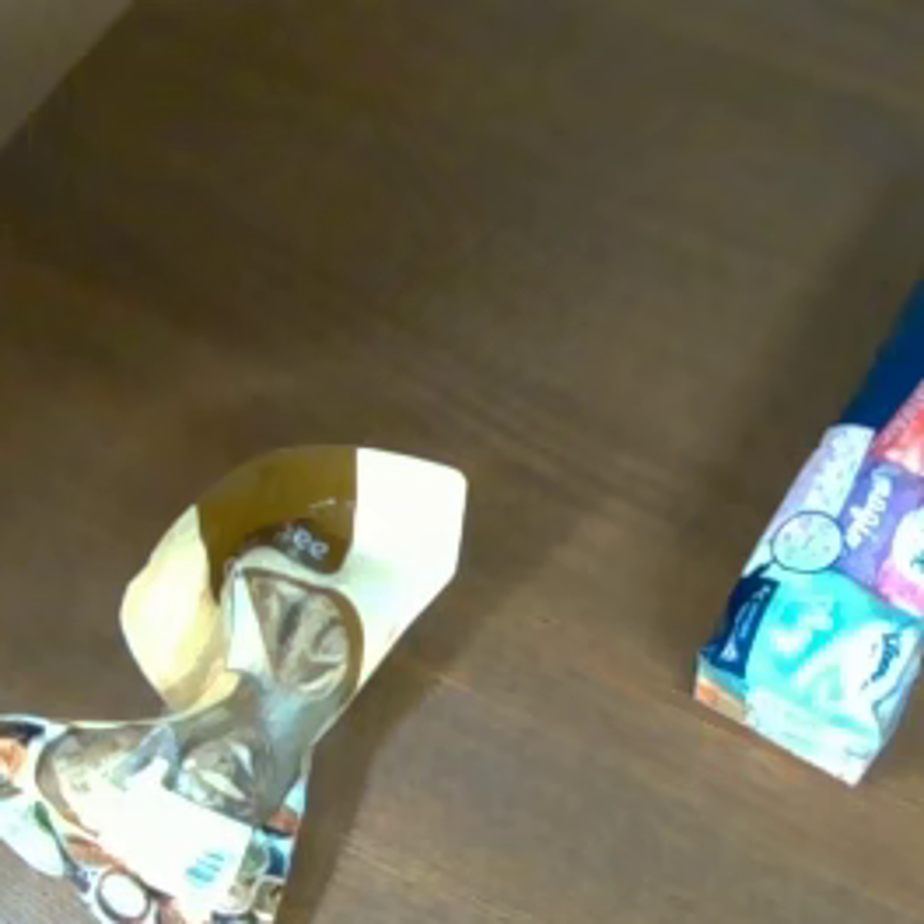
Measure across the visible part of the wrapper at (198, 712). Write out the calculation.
Physical span: about 20.1 cm
Opposite edges: (58, 878), (413, 458)
Apparent span = sqrt((413 - 58)^2 + (878 - 458)^2) = 550 px
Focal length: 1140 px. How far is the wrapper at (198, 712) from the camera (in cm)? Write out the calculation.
Distance = focal length * physical span / apparent span = 1140 * 20.1 / 550 = 41.7 cm
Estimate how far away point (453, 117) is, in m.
0.581
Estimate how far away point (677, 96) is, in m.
0.579
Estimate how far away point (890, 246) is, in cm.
53.7
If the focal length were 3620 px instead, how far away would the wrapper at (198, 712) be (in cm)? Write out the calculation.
Distance = focal length * physical span / apparent span = 3620 * 20.1 / 550 = 132.3 cm
